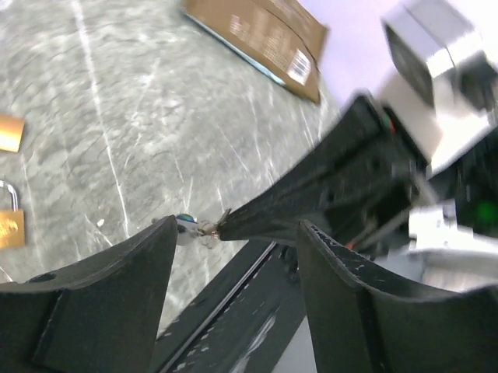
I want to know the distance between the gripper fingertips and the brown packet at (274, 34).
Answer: Approximately 42.4 cm.
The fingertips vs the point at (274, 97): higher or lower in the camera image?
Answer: Lower.
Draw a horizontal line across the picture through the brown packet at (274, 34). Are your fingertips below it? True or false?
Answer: True.
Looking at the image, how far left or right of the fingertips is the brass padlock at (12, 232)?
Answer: Left: 19.0 cm.
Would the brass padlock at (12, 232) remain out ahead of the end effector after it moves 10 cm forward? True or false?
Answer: False.
